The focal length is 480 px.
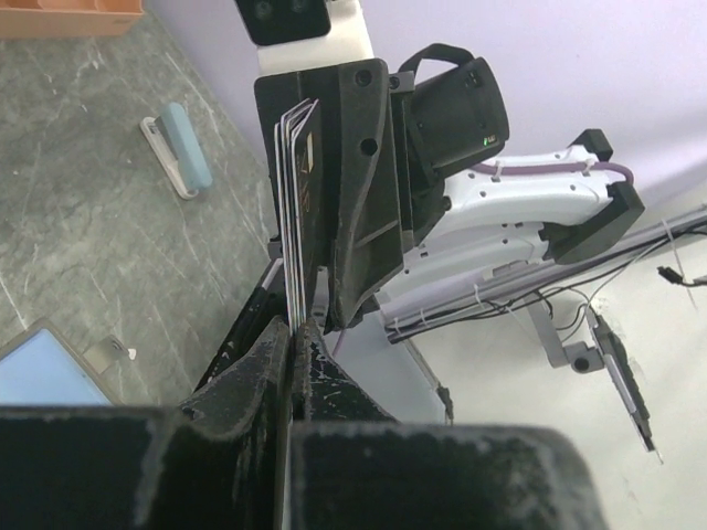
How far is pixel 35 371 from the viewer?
12.55 inches

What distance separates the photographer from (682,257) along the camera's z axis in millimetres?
763

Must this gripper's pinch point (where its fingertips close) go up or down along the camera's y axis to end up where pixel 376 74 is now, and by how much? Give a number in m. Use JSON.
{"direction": "up", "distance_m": 0.102}

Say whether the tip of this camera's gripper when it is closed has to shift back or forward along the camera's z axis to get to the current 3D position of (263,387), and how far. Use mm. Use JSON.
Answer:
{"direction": "back", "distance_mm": 62}

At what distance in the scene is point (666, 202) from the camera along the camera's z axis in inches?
31.43

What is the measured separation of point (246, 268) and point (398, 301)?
403 mm

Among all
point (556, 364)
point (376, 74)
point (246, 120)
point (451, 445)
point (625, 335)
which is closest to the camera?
point (451, 445)

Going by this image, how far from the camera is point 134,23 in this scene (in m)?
0.565

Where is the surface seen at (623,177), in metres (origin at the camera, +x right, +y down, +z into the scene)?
(0.244, -0.080, 0.452)

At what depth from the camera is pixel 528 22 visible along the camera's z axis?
665mm

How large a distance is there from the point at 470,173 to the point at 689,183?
1.933 feet

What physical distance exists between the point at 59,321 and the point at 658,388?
1218 millimetres

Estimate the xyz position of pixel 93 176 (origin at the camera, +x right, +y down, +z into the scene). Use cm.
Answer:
(-25.7, -8.8, 44.9)

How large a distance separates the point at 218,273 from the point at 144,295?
0.394 ft

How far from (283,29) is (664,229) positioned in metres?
0.729

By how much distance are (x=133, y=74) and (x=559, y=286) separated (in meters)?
0.733

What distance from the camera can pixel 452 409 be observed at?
3.596 feet

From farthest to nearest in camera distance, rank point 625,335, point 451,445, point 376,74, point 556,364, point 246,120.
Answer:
1. point 625,335
2. point 556,364
3. point 246,120
4. point 376,74
5. point 451,445

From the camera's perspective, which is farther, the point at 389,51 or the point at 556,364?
the point at 556,364

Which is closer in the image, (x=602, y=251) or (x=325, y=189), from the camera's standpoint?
(x=325, y=189)

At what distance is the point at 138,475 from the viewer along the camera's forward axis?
3.0cm

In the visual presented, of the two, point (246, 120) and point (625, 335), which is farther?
point (625, 335)

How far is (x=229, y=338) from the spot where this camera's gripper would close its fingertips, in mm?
408

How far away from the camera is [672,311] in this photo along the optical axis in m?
1.037

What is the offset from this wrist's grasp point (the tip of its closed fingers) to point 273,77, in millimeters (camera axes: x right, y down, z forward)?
(-19, -105, 70)

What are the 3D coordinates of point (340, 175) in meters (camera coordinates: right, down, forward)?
(-0.006, -0.040, 0.214)

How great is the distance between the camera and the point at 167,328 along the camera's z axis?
17.97 inches
